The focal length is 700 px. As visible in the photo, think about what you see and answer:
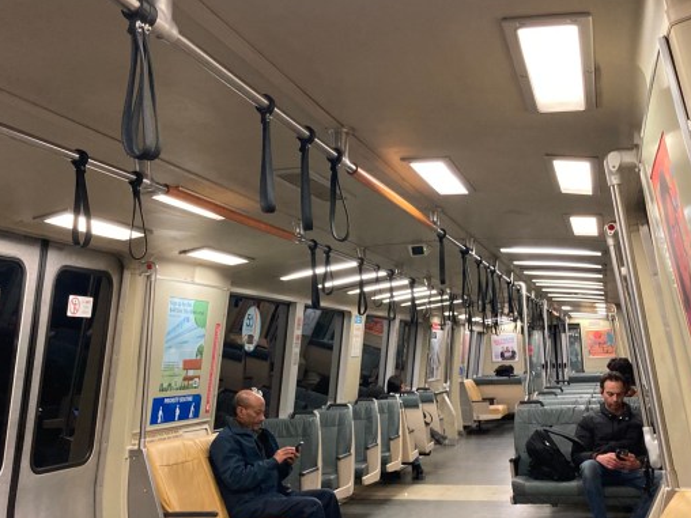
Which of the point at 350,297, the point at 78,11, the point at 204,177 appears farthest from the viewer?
the point at 350,297

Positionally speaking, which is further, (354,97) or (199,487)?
(199,487)

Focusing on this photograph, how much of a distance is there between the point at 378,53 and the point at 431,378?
40.0 ft

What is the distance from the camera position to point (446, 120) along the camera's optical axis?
3320 mm

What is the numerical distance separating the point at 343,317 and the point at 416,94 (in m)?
7.30

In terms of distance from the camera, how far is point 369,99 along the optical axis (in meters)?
3.06

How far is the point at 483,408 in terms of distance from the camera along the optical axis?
1503 centimetres

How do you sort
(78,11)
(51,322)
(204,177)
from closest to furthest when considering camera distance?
1. (78,11)
2. (204,177)
3. (51,322)

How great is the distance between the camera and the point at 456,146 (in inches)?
147

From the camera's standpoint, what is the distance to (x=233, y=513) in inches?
211

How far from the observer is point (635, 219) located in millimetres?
4172

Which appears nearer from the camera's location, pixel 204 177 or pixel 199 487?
pixel 204 177

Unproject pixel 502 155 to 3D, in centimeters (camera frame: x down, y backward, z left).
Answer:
(-57, -394, -87)

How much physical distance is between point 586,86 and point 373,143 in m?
1.12

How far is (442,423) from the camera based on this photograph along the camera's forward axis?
530 inches

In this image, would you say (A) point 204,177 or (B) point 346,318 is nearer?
(A) point 204,177

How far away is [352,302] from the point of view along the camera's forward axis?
999 cm

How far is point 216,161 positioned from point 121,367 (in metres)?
2.33

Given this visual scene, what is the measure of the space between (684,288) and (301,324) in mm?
6408

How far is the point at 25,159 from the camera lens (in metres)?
3.37

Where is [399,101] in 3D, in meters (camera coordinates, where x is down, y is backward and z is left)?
(-0.68, -3.07, -0.23)

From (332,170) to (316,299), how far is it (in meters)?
1.63

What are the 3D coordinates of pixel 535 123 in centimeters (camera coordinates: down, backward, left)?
(-65, -340, -91)
